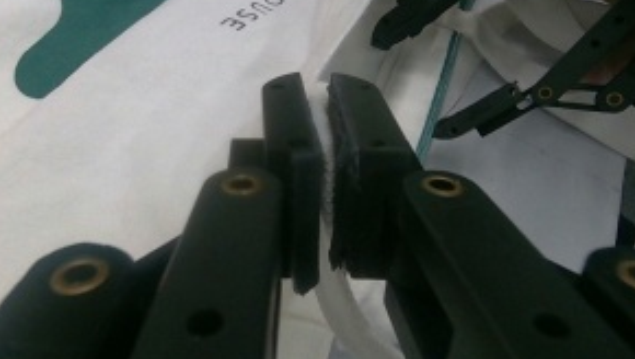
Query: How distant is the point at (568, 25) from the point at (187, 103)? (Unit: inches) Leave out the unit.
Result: 7.2
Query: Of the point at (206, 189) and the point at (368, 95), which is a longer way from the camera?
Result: point at (368, 95)
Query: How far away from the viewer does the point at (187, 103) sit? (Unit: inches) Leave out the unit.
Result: 7.8
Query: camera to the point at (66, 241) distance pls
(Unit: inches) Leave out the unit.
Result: 6.4
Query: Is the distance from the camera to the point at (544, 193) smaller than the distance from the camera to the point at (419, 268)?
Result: no
